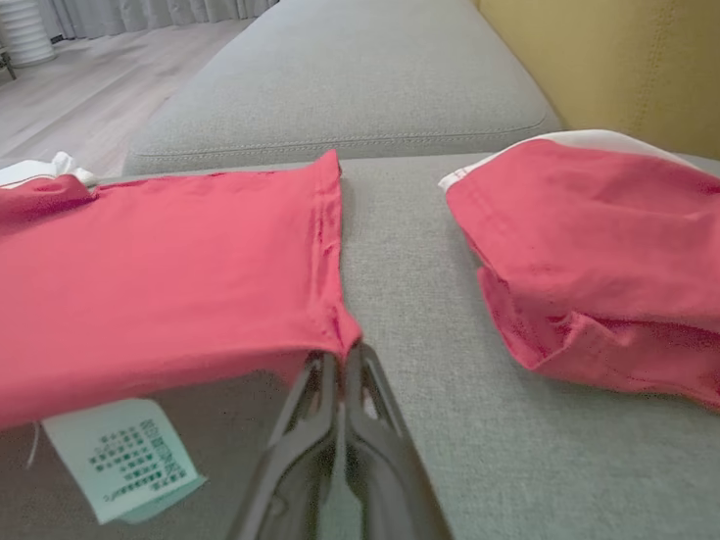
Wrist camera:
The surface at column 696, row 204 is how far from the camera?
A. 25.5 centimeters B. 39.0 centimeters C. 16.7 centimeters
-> A
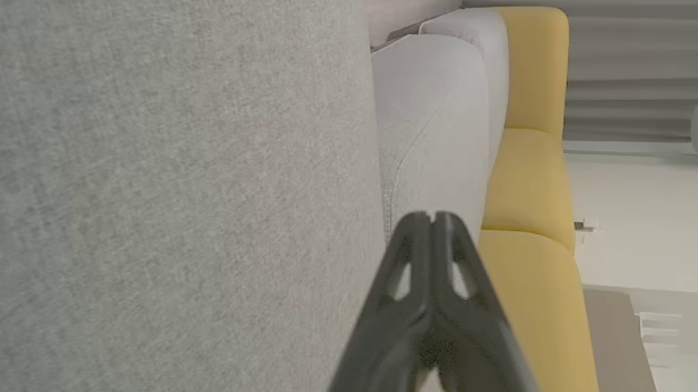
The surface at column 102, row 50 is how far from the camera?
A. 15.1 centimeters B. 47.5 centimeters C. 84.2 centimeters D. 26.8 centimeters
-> A
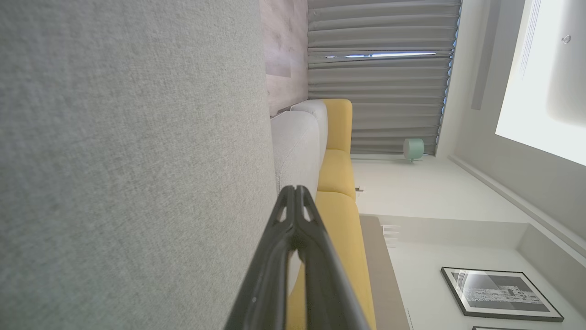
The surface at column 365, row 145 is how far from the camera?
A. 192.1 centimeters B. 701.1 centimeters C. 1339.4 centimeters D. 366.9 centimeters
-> D
